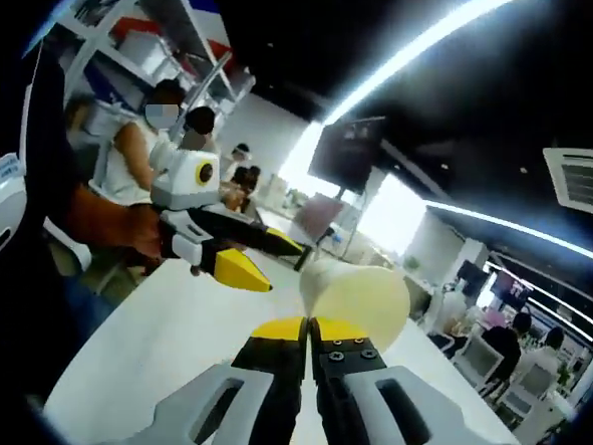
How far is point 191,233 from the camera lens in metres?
0.175

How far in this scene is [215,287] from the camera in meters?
0.486

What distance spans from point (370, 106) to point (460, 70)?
1.882 meters

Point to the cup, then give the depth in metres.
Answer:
[358, 298], 0.121 metres

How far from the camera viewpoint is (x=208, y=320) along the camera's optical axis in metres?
0.367

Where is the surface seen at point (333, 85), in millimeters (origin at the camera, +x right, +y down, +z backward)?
(566, -2173, -2851)

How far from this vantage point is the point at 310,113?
14.371 ft

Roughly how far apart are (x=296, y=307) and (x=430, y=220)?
612.5 cm

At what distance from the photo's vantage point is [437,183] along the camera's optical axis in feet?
13.030

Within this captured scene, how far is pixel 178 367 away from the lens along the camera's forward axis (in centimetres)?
22.8

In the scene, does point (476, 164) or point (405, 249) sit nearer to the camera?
point (476, 164)

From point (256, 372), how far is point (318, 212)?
106.4cm

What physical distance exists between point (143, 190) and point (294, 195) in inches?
76.65

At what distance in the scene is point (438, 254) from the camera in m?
5.460

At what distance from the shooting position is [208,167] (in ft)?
0.697

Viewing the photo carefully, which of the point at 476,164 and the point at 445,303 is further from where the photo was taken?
the point at 476,164

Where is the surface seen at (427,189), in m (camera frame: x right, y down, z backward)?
(3.365, -0.851, -4.682)

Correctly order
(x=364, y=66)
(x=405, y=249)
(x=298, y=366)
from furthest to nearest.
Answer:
(x=405, y=249), (x=364, y=66), (x=298, y=366)
